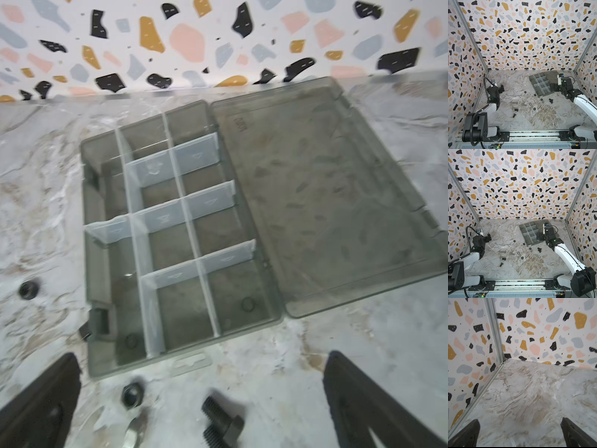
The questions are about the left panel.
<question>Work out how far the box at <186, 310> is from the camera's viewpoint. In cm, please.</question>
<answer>Its depth is about 29.4 cm.</answer>
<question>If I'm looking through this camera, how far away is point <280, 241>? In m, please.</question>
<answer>Around 0.318 m.</answer>
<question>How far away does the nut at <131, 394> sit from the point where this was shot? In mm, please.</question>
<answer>Around 261 mm.</answer>
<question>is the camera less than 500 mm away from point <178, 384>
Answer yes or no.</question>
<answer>yes</answer>
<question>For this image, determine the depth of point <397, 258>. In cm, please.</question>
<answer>Somewhere near 29.8 cm.</answer>
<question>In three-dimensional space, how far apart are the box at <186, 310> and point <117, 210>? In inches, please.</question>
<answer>Roughly 6.8 in.</answer>
